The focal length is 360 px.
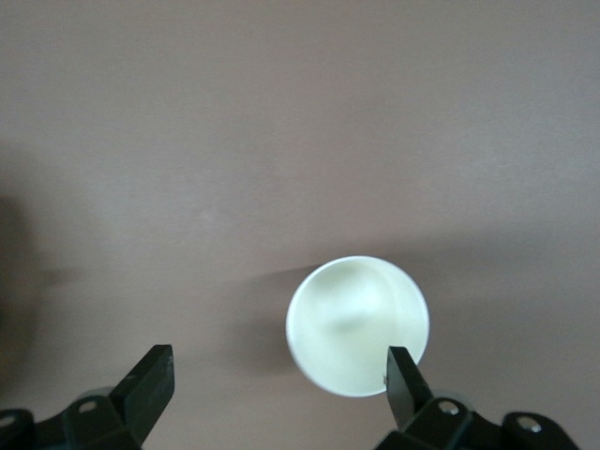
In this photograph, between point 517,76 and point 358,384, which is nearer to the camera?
point 358,384

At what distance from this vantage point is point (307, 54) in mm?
278

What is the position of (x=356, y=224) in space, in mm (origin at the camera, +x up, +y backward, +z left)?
(3, -278, -41)

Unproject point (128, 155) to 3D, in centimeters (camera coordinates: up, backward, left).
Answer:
(5.6, -27.6, 13.3)

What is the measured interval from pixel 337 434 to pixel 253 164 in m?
0.216

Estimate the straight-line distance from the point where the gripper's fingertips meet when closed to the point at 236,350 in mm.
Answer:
122

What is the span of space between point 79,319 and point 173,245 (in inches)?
3.62

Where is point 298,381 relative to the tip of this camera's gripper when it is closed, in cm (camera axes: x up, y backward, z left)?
(-5.4, -11.2, -0.7)

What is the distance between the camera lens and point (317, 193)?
0.278 m

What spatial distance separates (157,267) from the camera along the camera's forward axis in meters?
0.276

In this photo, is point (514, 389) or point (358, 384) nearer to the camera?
point (358, 384)

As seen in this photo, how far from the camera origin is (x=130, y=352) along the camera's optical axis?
275 mm

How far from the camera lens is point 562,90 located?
0.281 m

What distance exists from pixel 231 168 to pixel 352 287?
0.422 ft

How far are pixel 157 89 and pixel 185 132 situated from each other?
40 mm

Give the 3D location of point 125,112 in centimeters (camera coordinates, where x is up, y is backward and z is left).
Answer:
(9.0, -27.6, 13.6)

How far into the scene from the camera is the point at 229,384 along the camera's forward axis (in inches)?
10.85

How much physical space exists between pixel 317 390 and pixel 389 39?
0.275m

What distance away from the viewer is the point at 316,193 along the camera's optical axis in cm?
27.8

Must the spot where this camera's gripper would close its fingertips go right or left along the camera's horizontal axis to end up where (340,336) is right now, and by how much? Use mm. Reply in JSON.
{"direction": "right", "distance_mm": 38}

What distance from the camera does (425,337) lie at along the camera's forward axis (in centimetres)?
20.1

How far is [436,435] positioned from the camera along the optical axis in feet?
0.300

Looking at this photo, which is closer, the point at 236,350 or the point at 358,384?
the point at 358,384

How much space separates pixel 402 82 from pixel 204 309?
0.231m

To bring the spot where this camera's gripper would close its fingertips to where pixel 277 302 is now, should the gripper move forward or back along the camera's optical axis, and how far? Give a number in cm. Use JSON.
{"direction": "forward", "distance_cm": 11.2}
